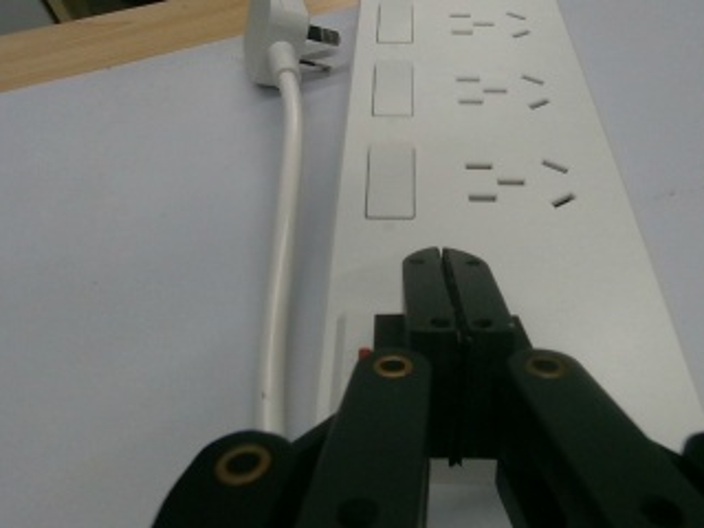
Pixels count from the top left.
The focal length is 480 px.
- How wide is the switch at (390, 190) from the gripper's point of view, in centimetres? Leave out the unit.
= 1.4
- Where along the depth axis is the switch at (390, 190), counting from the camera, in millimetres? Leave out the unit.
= 140
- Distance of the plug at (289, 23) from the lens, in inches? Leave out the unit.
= 7.3
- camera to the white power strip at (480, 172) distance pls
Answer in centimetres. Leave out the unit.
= 14.4
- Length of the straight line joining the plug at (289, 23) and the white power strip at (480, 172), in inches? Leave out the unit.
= 4.1
